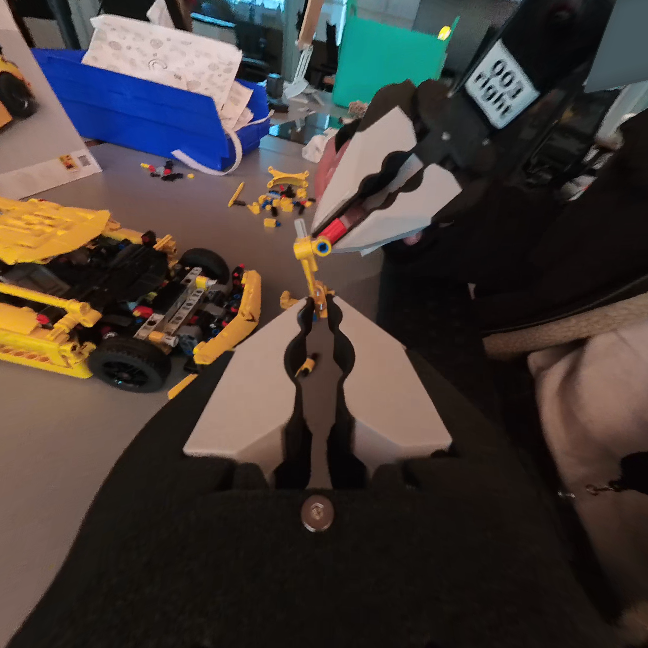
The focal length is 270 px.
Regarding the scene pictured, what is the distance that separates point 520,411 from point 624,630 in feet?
0.518

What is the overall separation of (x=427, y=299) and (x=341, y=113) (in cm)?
108.7

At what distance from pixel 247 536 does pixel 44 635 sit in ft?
0.099

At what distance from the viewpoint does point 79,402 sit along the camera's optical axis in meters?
0.172

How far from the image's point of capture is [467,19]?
4237mm

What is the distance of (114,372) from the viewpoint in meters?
0.166

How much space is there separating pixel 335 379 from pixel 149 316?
143 millimetres

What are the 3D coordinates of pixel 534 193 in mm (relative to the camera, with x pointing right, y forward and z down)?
(211, 272, -130)

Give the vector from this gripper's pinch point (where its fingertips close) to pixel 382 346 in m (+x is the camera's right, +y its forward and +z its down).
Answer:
(0.021, -0.055, 0.022)

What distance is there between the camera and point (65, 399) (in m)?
0.172

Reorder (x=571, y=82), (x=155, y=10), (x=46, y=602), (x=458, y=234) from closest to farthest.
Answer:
1. (x=46, y=602)
2. (x=458, y=234)
3. (x=155, y=10)
4. (x=571, y=82)

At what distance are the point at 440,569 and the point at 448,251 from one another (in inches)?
11.15

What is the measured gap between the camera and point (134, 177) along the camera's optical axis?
393 millimetres

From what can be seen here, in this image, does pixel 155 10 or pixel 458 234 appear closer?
pixel 458 234

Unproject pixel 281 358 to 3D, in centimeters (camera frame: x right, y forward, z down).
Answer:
(-1.4, 9.1, 1.2)

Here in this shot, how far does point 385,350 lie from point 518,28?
0.191 meters

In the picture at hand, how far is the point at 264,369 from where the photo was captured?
3.43 inches

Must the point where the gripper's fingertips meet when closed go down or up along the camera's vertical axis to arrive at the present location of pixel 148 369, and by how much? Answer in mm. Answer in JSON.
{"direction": "down", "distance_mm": 41}

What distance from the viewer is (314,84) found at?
2885 mm

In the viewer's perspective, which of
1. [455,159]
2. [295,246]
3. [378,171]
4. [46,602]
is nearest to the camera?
[46,602]

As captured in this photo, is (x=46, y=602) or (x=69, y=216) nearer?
(x=46, y=602)

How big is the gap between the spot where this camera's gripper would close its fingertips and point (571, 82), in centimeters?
116.0

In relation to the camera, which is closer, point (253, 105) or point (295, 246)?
point (295, 246)

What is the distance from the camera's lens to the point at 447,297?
0.932 feet

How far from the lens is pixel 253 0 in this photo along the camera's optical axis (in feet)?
14.738

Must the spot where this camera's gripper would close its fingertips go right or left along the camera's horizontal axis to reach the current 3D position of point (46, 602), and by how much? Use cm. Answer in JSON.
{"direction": "left", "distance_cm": 4.4}

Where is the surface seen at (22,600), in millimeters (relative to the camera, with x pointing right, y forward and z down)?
(-127, 115, 117)
